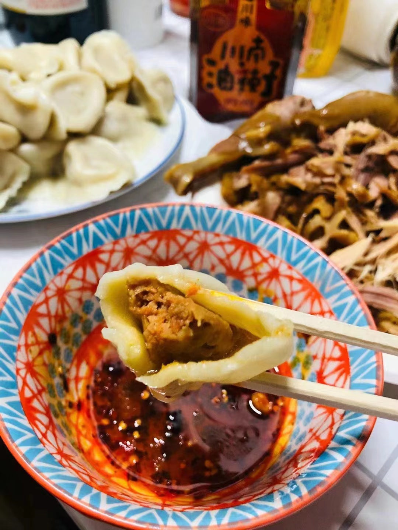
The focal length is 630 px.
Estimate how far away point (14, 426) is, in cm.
15.7
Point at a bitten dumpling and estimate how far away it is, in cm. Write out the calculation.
Location: (187, 330)
Edge pixels: (101, 303), (287, 359)
Apparent span = sqrt((287 - 101)^2 + (359 - 303)^2) = 194 px
Real span ≈ 4.8 cm
Depth = focal length * real span / apparent span = 630 * 4.8 / 194 = 15.6 cm
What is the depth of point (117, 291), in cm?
16.2
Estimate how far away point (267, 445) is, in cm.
18.9
